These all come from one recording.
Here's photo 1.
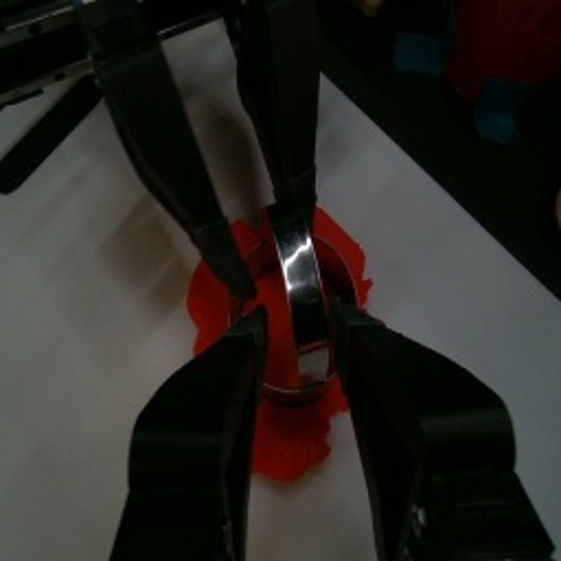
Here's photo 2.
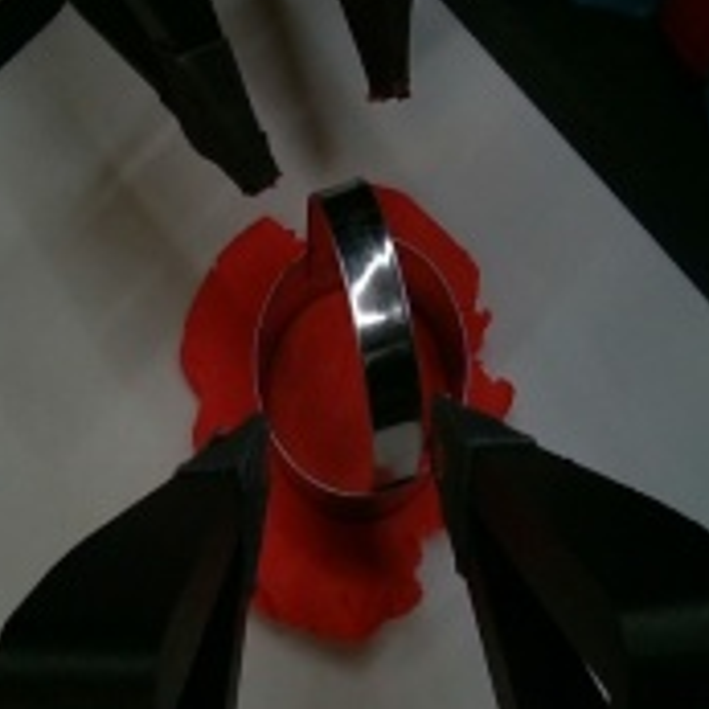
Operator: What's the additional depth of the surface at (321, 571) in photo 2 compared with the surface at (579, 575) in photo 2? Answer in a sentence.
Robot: It's 0.086 metres deeper.
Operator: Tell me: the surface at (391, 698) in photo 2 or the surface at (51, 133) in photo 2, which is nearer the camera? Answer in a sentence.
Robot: That's the surface at (391, 698) in photo 2.
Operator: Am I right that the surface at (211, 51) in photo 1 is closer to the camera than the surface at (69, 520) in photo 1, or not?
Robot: No
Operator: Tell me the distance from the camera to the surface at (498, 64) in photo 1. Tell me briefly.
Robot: Roughly 0.175 metres from the viewpoint.
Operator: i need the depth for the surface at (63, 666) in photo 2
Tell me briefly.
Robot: Looks like 0.069 metres.
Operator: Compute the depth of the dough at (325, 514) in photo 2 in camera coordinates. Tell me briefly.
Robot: Somewhere near 0.170 metres.
